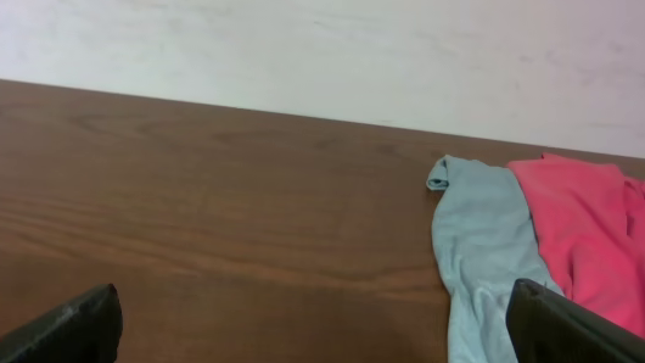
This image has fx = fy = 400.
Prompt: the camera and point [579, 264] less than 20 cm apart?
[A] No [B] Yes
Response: A

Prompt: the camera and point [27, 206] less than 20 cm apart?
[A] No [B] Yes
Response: A

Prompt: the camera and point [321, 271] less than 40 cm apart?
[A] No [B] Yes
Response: B

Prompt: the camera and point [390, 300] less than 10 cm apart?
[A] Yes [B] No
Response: B

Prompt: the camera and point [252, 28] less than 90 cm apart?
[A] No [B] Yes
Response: B

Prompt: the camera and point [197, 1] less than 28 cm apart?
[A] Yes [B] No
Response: B

